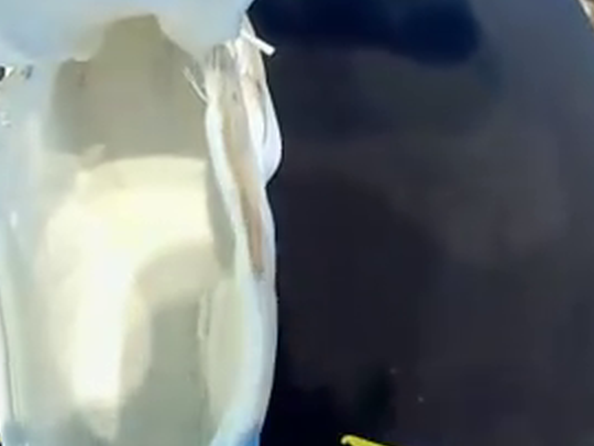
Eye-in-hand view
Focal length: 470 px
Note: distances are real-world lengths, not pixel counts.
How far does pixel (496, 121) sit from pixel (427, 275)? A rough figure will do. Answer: approx 117 millimetres
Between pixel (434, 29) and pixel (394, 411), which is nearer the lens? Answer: The closer one is pixel (394, 411).
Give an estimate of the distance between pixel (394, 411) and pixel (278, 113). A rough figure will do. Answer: Approximately 162 millimetres.
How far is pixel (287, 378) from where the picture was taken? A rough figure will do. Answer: It's about 204 millimetres away.
